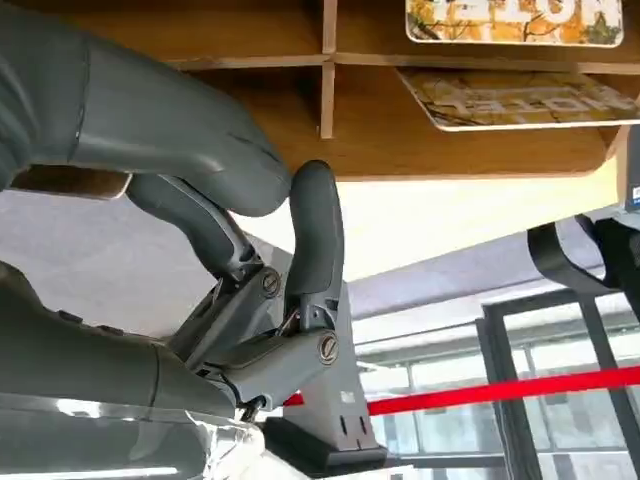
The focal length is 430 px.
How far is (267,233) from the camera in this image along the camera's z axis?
475mm

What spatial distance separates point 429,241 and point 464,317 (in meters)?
2.850

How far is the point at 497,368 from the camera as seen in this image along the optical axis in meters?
3.089

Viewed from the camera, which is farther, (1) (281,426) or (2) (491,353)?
(2) (491,353)

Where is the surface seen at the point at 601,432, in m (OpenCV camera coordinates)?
(1.742, 1.197, 2.770)

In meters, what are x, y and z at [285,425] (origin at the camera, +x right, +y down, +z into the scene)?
(-0.094, 0.496, 1.145)

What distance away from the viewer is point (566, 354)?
3136mm

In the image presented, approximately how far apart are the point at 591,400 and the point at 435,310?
109.9 cm

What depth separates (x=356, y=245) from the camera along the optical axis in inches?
20.62

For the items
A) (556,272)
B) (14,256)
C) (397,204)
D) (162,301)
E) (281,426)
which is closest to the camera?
(397,204)

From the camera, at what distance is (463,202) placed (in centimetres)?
45.5

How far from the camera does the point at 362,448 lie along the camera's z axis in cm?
113.4

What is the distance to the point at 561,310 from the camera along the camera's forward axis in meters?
3.076

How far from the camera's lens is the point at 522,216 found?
0.492 m

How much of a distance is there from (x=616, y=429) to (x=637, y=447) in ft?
0.427

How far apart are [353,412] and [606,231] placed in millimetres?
764

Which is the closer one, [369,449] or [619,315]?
[369,449]

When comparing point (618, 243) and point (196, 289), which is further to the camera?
point (196, 289)

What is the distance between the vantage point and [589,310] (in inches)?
114.29

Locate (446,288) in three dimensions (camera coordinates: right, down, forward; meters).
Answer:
(0.863, 0.334, 3.030)

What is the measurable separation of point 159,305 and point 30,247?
1.031 metres

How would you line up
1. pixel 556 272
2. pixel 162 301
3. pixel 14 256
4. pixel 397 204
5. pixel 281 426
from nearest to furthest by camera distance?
pixel 397 204 < pixel 556 272 < pixel 281 426 < pixel 14 256 < pixel 162 301

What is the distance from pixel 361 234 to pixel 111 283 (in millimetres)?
2428
